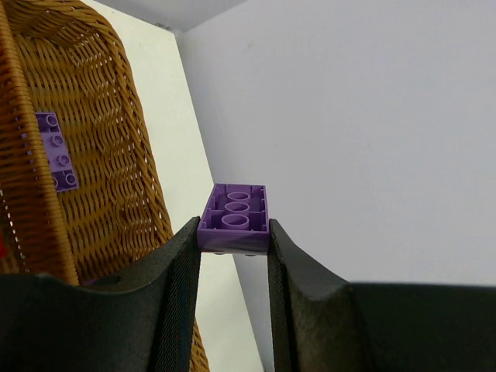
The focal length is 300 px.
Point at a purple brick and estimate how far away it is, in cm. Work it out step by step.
Position in the image: (54, 147)
Edges: (45, 112), (67, 190)
Size in pixels = sqrt((67 - 45)^2 + (190 - 112)^2) = 81 px
Physical size ≈ 6.2 cm
Depth = focal length * physical size / size in pixels = 300 * 6.2 / 81 = 23.0 cm
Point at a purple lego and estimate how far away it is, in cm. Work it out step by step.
Position in the image: (234, 217)
Edges: (201, 218), (267, 220)
Size in pixels = sqrt((267 - 201)^2 + (220 - 218)^2) = 66 px
Physical size ≈ 3.1 cm
Depth = focal length * physical size / size in pixels = 300 * 3.1 / 66 = 14.1 cm
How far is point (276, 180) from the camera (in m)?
0.480
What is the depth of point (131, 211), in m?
0.287
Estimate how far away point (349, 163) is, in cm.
43.2
